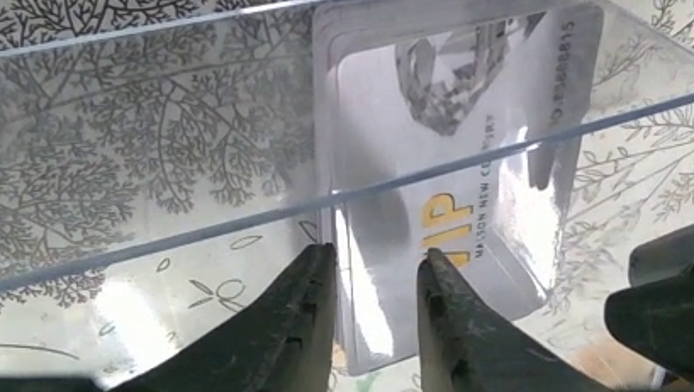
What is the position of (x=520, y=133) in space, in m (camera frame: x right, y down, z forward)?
(0.035, -0.013, 0.147)

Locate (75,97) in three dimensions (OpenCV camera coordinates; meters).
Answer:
(-0.051, -0.019, 0.141)

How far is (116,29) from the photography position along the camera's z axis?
0.137m

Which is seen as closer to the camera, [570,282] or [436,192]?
[436,192]

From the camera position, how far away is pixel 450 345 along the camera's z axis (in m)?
0.093

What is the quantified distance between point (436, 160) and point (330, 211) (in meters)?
0.024

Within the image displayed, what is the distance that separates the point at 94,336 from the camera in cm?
17.7

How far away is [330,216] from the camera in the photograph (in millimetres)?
149

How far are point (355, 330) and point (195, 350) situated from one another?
8.2 centimetres

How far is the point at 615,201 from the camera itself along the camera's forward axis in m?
0.222

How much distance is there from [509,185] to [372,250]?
0.033 m

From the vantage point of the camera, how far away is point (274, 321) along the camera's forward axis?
3.99 inches

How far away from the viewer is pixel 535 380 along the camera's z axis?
3.11 inches

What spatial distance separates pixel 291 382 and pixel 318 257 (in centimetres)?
5.5

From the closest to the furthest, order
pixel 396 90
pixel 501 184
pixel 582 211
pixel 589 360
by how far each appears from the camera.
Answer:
pixel 396 90, pixel 501 184, pixel 582 211, pixel 589 360

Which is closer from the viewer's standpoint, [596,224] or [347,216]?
[347,216]

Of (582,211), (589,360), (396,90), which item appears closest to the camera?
(396,90)

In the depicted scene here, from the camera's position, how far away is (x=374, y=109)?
0.443 ft

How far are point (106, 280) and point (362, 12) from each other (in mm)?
84

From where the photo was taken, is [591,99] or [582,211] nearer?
[591,99]

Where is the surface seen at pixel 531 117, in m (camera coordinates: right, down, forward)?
(0.038, -0.016, 0.148)

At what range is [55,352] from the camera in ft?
0.577
